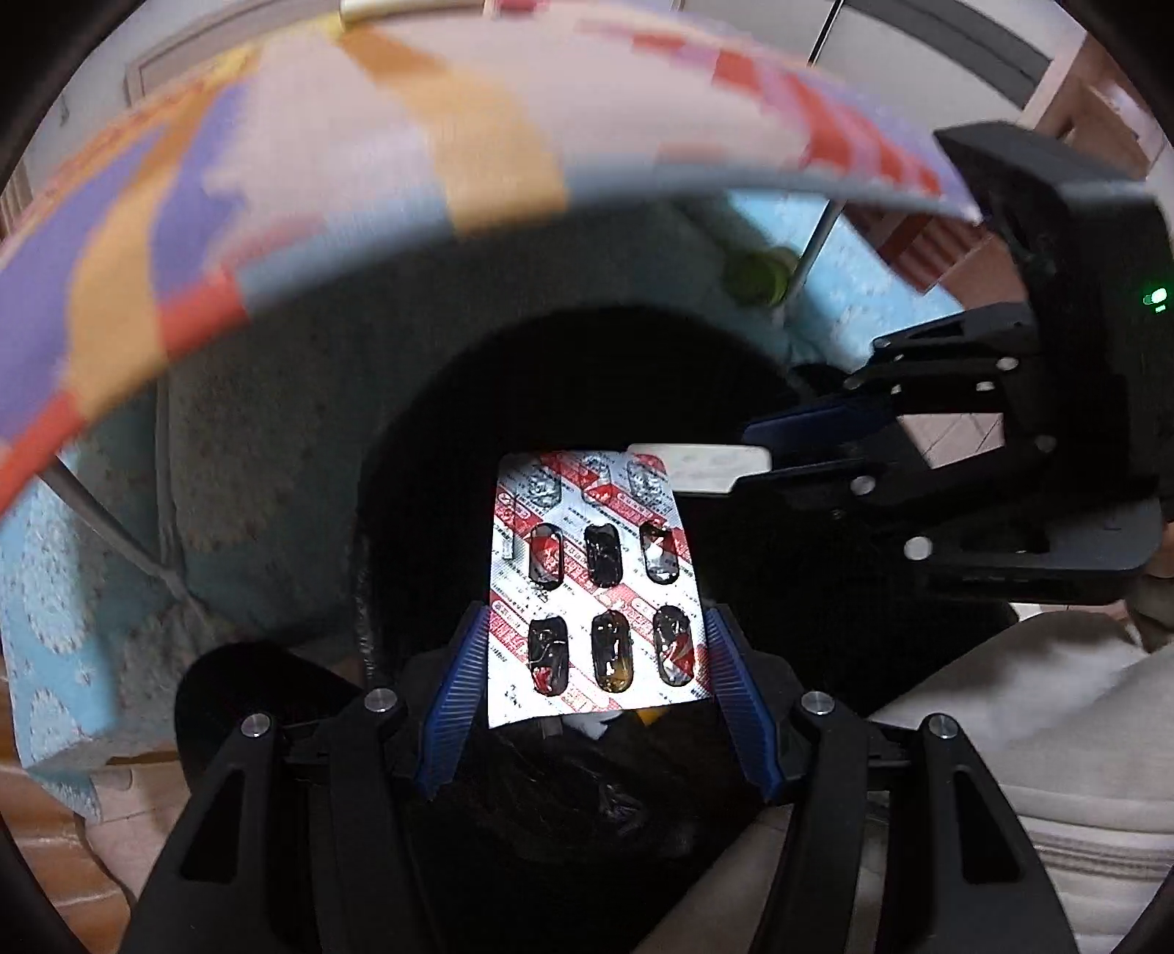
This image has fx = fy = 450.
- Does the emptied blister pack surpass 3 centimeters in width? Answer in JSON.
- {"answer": true}
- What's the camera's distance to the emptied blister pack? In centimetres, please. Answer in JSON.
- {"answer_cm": 12.2}
